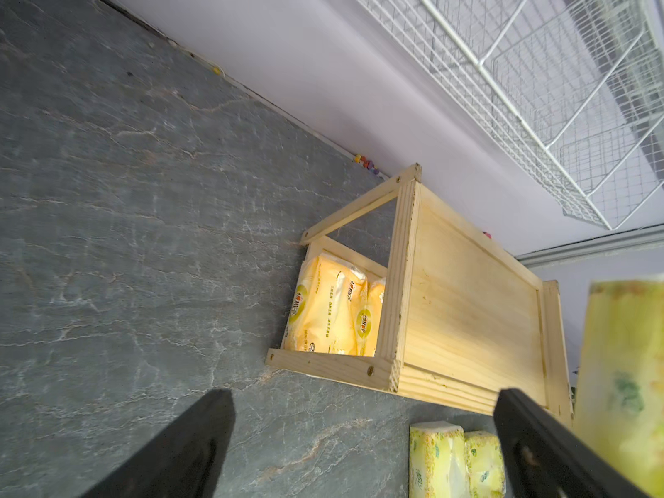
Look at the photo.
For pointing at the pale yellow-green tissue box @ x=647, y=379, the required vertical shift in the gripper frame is down.
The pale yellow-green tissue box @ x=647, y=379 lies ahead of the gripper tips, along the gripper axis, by 3.3 centimeters.
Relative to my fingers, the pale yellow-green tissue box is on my right.
